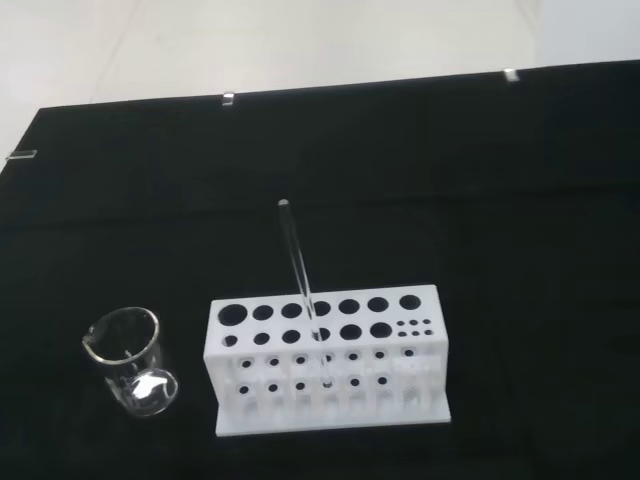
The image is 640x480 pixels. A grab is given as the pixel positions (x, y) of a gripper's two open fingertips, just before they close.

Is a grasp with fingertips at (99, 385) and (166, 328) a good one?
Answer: Yes

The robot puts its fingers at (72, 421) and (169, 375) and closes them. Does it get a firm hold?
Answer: No

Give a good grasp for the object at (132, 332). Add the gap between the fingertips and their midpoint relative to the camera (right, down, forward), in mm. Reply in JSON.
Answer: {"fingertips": [[84, 373], [173, 331]], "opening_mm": 90, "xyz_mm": [-190, 110, 603]}

